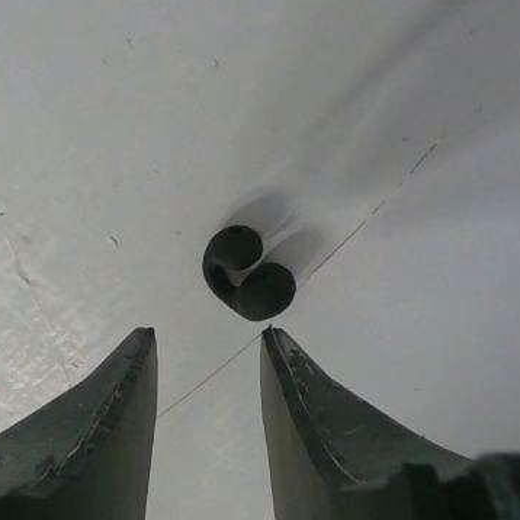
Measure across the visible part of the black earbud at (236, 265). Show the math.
Physical size ≈ 2.7 cm
Opposite edges: (212, 237), (279, 313)
Size in the image = √((279 - 212)² + (313 - 237)²) = 101 px
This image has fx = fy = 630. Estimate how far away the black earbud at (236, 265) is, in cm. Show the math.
Depth = focal length × physical size / size in the image = 630 × 2.7 / 101 = 16.8 cm
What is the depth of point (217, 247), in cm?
16.4
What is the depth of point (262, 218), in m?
0.164
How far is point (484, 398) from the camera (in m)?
0.186
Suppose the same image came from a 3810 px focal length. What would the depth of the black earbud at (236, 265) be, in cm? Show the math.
Depth = focal length × physical size / size in the image = 3810 × 2.7 / 101 = 101.9 cm
